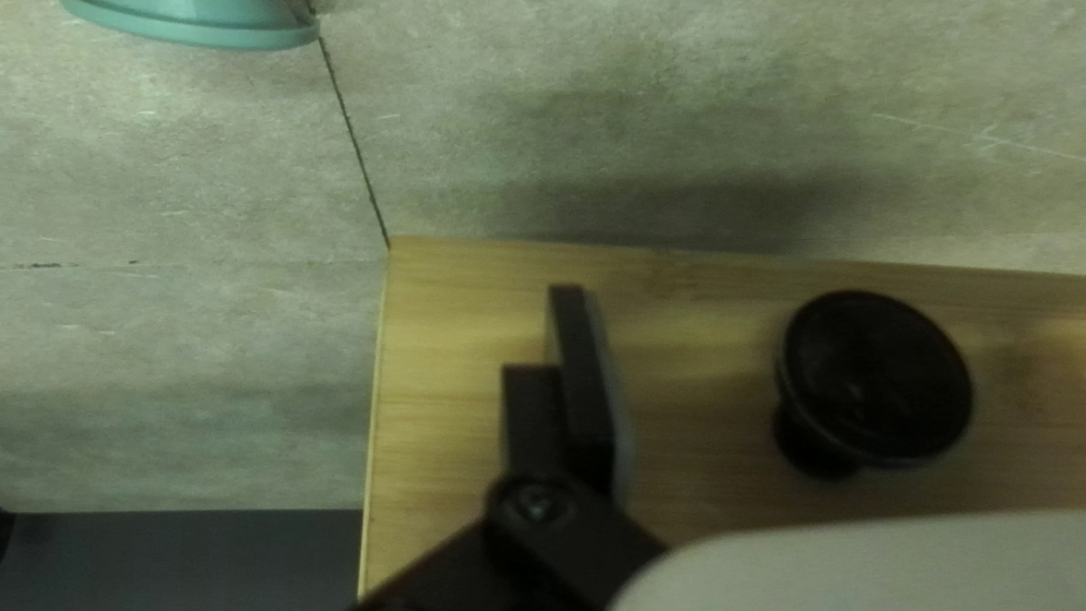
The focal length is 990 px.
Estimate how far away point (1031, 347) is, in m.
0.186
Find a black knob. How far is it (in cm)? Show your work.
Location: (877, 380)
Edges: (777, 384), (972, 384)
Apparent size = 972 - 777 = 195 px
Actual size ≈ 3.1 cm
Distance from the camera = focal length · actual size / apparent size = 990 · 3.1 / 195 = 15.7 cm
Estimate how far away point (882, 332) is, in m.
0.162
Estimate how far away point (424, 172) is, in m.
0.305
